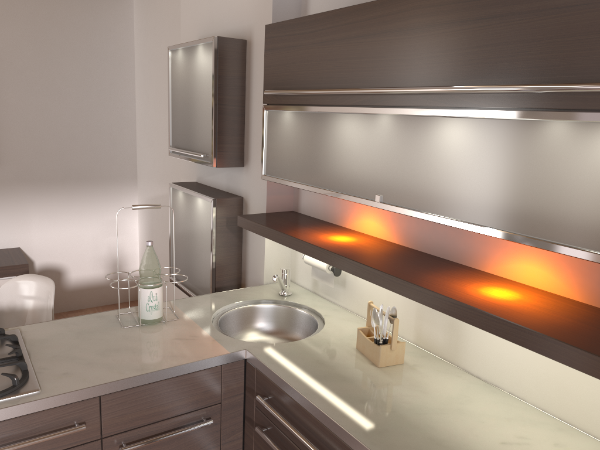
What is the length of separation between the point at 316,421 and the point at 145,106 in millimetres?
3343

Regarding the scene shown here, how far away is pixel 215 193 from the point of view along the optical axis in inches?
105

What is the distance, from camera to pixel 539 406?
1.52 m

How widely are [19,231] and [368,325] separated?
3.30 metres

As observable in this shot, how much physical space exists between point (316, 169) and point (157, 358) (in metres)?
0.83

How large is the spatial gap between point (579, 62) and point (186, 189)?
6.92 ft

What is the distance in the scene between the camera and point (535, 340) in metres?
1.18

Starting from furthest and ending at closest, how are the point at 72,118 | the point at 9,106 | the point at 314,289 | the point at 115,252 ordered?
1. the point at 115,252
2. the point at 72,118
3. the point at 9,106
4. the point at 314,289

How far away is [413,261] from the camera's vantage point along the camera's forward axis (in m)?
1.71

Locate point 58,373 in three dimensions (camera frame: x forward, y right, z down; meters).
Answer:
(1.60, -0.74, 0.46)

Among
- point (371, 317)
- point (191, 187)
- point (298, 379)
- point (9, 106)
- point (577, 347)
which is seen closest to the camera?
point (577, 347)

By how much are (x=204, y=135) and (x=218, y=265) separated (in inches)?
25.6

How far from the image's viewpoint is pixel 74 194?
4.24 m

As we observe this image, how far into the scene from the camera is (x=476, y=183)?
4.17 ft

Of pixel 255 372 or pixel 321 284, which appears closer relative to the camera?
pixel 255 372

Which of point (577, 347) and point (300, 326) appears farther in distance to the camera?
point (300, 326)

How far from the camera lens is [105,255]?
4.49 metres

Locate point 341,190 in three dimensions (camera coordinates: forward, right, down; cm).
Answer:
(170, 14, -11)

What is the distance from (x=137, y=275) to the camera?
4682 millimetres

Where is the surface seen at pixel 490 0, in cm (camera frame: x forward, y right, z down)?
(119, 44, -51)

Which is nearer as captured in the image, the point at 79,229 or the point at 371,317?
the point at 371,317

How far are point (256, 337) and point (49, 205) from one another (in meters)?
2.70

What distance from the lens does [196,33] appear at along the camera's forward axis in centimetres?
291
